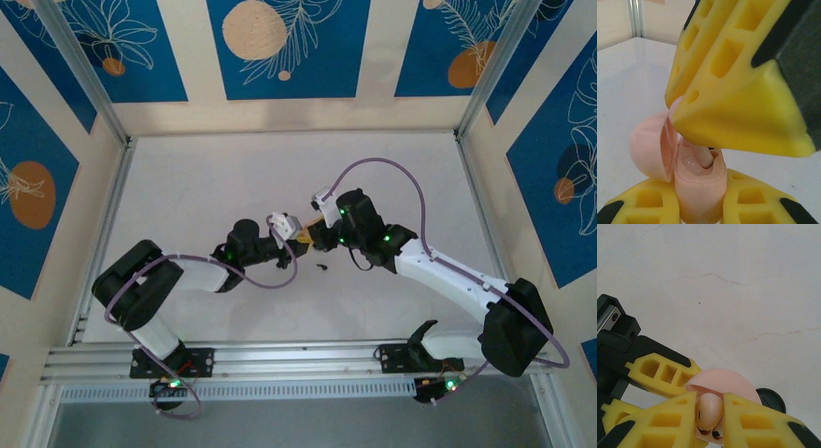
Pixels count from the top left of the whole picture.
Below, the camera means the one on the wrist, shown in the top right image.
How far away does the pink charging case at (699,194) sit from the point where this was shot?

6.4 centimetres.

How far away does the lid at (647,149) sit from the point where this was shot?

6.3 centimetres.

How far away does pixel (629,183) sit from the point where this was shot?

22.3 centimetres.

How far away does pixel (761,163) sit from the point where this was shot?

27.1 centimetres.

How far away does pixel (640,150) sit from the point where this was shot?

6.4 centimetres.

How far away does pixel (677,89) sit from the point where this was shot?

6.9 centimetres.

